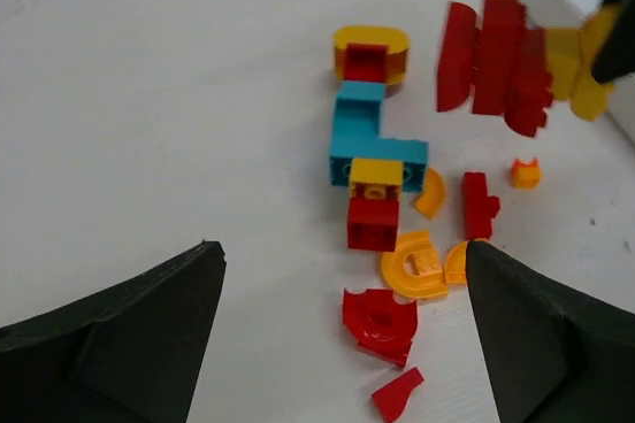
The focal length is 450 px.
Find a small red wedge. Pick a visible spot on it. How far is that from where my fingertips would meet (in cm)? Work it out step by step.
Where the fingertips would meet: at (341, 250), depth ≈ 14.9 cm
Small red wedge: at (396, 394), depth ≈ 26.2 cm
Forward = object depth - fingertip depth = 26.2 - 14.9 = 11.3 cm
Right of the fingertips ≈ 2.8 cm
Down from the fingertips ≈ 9.6 cm
Distance = sqrt(forward^2 + right^2 + down^2) = sqrt(11.3^2 + 2.8^2 + 9.6^2) = 15.1 cm
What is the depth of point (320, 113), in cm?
38.0
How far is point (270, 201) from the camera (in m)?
0.339
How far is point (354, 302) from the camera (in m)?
0.282
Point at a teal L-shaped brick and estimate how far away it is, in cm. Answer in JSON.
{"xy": [361, 144], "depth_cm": 29.0}
